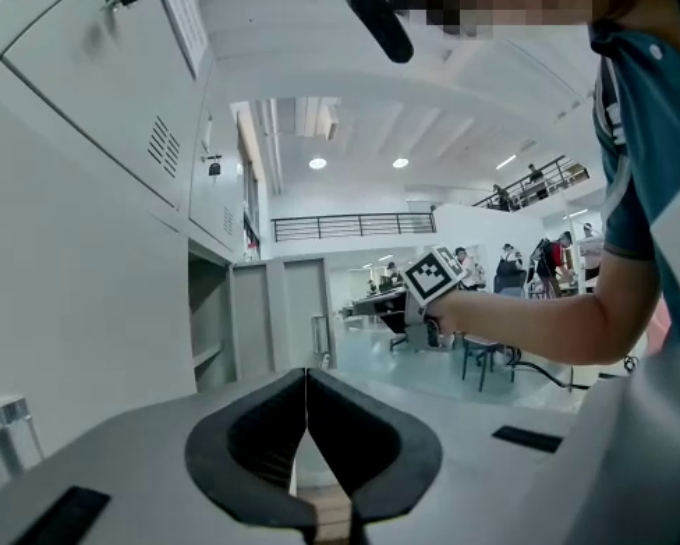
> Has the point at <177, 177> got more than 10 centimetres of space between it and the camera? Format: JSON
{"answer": true}
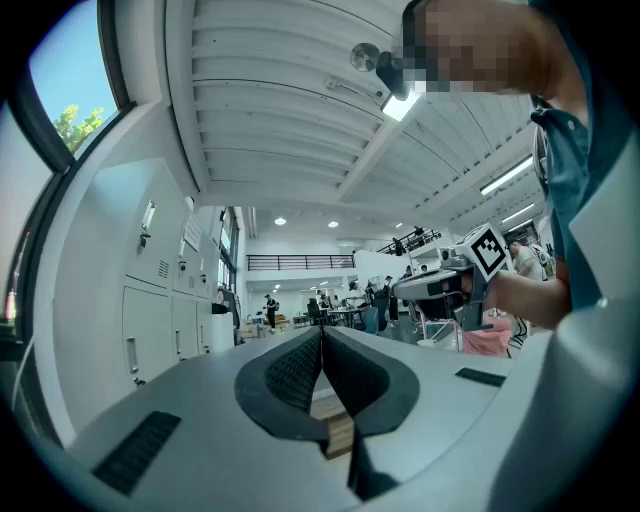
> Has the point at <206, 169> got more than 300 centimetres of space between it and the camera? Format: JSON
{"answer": false}
